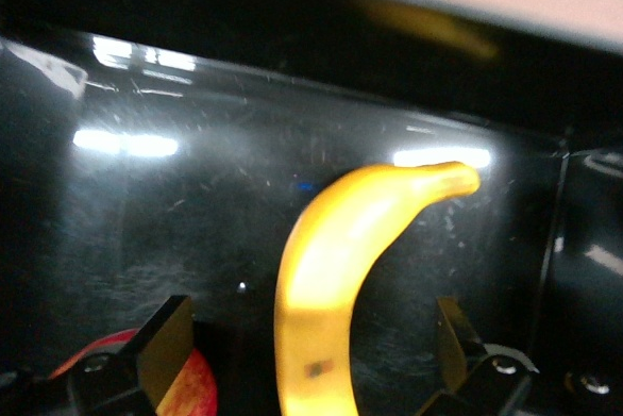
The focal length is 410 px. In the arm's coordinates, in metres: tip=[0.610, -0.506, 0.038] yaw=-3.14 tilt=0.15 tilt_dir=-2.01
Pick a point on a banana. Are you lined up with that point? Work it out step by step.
Banana: at (336, 256)
Where the gripper would land: (313, 321)
Offset right in the picture ≈ 0.009 m
Offset up in the picture ≈ 0.025 m
Picture right, in the arm's axes = (cos(yaw), sin(yaw)) = (cos(-3.14), sin(-3.14)) = (-1.000, -0.002)
Picture up, in the arm's axes = (-sin(yaw), cos(yaw)) = (0.002, -1.000)
Move = offset right × picture right + offset up × picture up = 0.009 × (-1.000, -0.002) + 0.025 × (0.002, -1.000) = (-0.009, -0.025) m
New position = tip + move = (0.610, -0.506) + (-0.009, -0.025) = (0.601, -0.531) m
Distance to move = √((-0.009)² + (-0.025)²) = 0.027 m
Lined up (within 0.02 m)? 0.027 ≥ 0.02, so no
